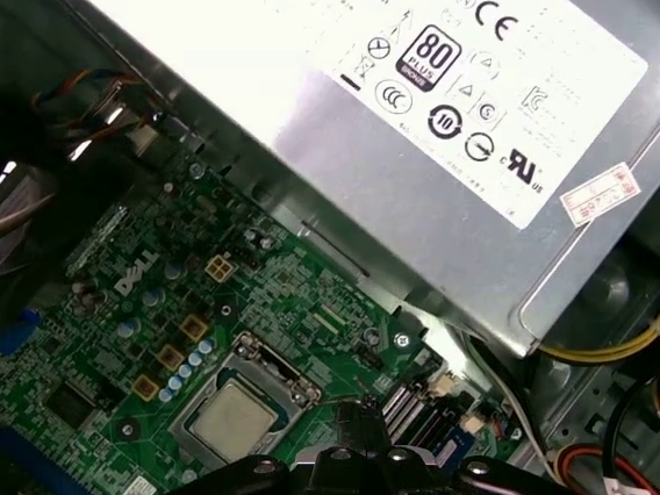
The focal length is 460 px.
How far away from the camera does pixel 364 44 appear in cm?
9.0

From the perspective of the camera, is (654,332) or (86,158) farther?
(86,158)

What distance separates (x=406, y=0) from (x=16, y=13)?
0.365ft

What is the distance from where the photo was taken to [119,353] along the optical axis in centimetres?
22.7

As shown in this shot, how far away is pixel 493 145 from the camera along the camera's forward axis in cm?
9.0

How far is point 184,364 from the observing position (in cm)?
22.3

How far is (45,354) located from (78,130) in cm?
11.7

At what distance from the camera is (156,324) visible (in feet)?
0.747

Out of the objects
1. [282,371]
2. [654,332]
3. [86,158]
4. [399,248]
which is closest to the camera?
[399,248]

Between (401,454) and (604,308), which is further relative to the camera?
(604,308)

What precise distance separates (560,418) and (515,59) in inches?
8.24

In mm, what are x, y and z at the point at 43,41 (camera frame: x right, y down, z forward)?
(-89, -64, 142)

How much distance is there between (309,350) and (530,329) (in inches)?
6.03

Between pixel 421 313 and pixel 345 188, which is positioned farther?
pixel 421 313

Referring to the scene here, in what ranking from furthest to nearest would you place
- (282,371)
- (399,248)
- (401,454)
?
1. (282,371)
2. (401,454)
3. (399,248)

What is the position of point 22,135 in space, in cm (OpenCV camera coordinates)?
(-9.3, -3.4, 13.8)

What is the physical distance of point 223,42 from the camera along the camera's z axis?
0.090 m

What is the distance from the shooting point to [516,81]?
90mm

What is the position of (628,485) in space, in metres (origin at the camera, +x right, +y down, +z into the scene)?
(0.104, 0.083, 0.159)

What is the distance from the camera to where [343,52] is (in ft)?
0.296

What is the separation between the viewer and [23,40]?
137mm

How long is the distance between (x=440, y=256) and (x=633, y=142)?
4.6 cm

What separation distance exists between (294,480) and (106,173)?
6.06 inches
